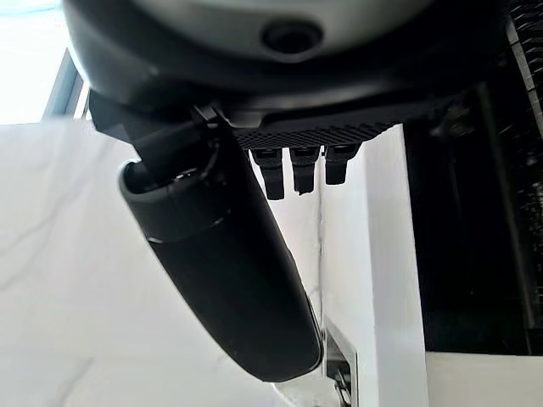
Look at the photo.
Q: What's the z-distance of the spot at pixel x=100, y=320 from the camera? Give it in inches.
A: 23.0
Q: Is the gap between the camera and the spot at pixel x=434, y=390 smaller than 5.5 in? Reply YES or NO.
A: NO
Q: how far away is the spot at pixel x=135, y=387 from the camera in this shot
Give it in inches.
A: 21.7
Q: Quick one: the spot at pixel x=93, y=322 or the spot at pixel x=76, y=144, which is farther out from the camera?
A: spot at pixel x=76, y=144
